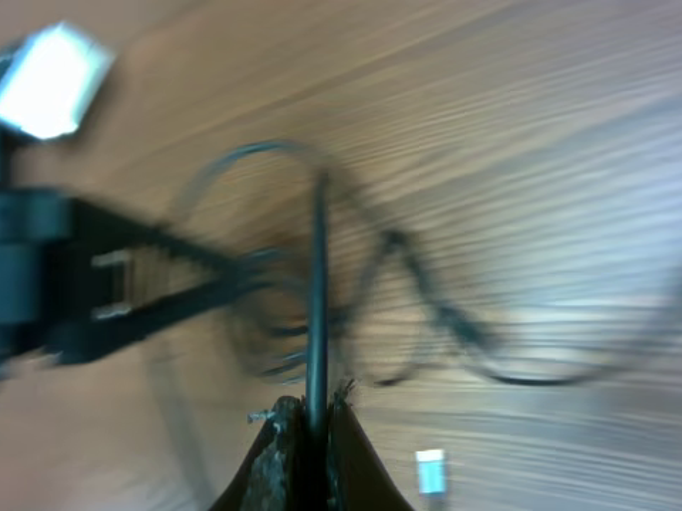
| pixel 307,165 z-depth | 420 millimetres |
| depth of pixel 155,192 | 537 millimetres |
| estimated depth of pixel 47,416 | 617 millimetres |
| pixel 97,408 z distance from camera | 557 millimetres |
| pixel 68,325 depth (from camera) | 169 millimetres |
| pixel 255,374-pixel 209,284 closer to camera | pixel 209,284 |
